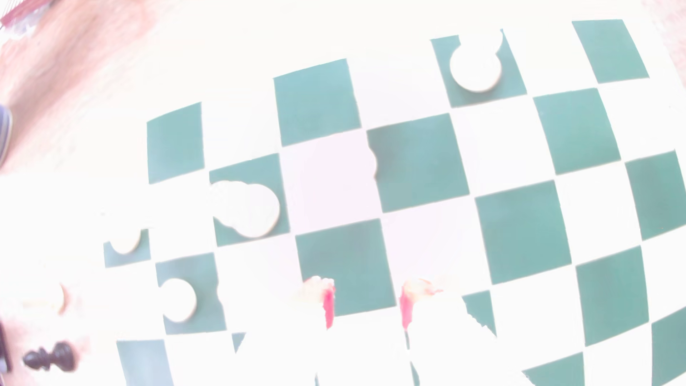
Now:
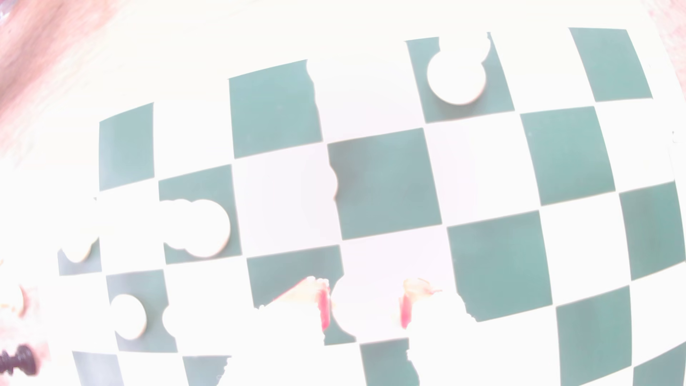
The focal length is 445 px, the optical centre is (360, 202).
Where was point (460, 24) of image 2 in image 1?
[475, 23]
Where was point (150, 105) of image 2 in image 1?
[198, 104]
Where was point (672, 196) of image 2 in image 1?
[674, 164]
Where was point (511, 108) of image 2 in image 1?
[525, 92]
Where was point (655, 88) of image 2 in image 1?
[651, 69]
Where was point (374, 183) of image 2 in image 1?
[408, 162]
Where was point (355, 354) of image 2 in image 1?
[394, 319]
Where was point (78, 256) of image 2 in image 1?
[126, 247]
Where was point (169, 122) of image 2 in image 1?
[217, 118]
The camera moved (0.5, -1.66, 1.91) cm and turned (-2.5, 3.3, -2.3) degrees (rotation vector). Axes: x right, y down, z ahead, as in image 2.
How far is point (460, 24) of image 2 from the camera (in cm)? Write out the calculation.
In image 1: (475, 23)
Lens distortion: too large to triangulate
Depth by eye ≈ 16.5 cm
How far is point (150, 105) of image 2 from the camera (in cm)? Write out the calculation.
In image 1: (198, 104)
Lens distortion: too large to triangulate
Depth by eye ≈ 17.5 cm
